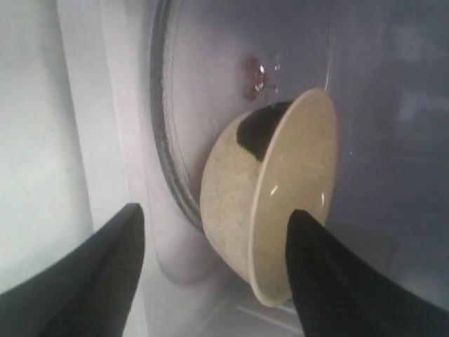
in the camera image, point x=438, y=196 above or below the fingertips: above
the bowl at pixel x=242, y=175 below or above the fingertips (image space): above
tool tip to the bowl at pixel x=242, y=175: 56 millimeters
